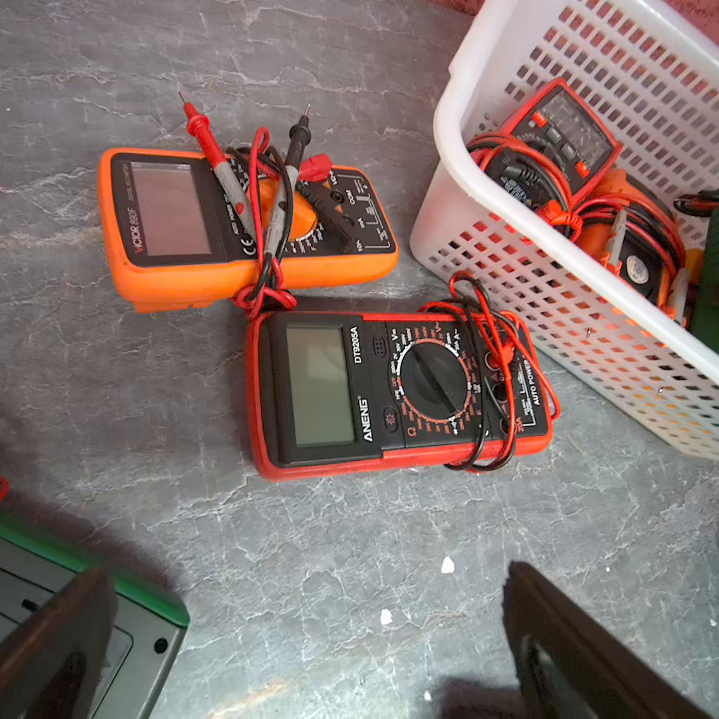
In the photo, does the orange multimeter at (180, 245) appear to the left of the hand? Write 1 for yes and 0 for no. 1
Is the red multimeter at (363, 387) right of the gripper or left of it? right
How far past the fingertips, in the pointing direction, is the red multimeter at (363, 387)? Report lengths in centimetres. about 13.1 centimetres
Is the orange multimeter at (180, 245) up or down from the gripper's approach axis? up
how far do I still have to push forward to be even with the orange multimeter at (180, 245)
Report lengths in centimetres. about 14.2 centimetres
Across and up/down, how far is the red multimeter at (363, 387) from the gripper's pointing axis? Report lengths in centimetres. 3.3 centimetres to the right / 2.8 centimetres down
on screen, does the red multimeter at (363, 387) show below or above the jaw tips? above
